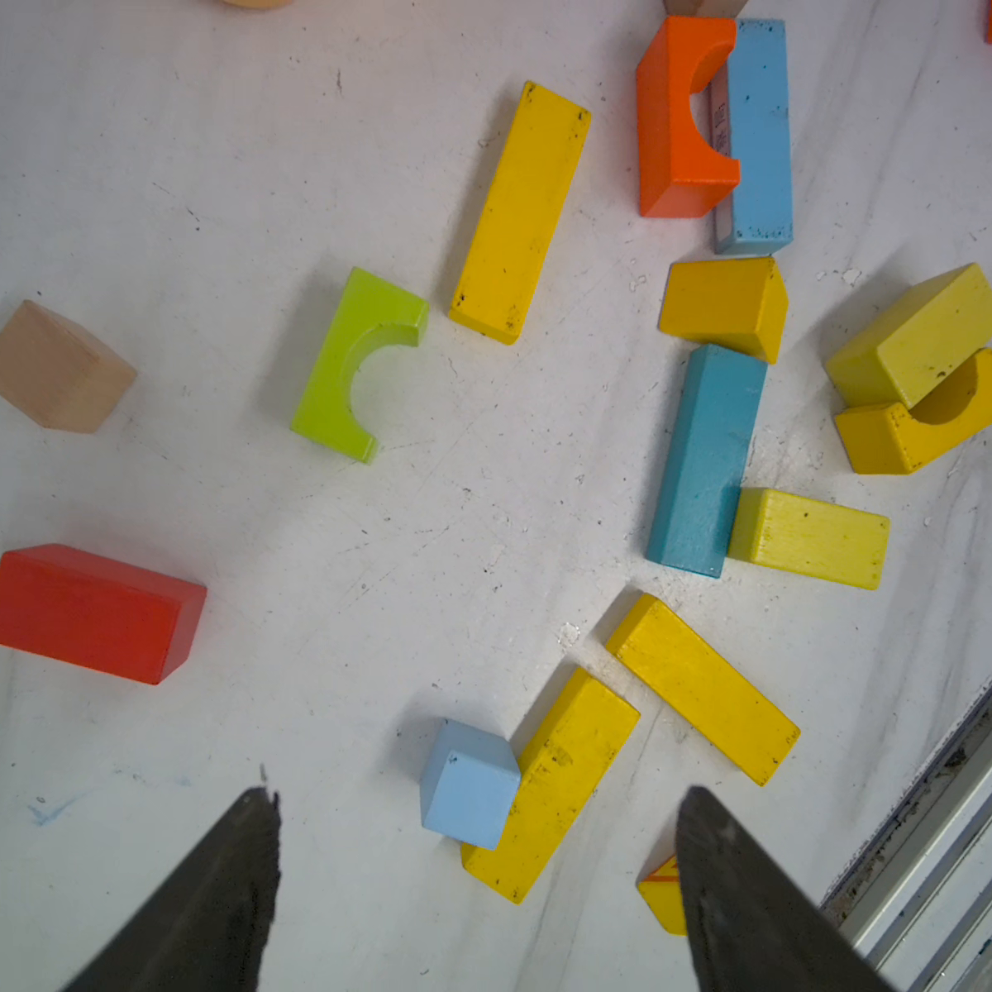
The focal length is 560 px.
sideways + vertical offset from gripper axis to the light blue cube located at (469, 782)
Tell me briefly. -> It's 0.3 cm right and 9.7 cm down.
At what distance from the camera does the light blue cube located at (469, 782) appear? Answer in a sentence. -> The estimated depth of the light blue cube located at (469, 782) from the camera is 21.0 cm.
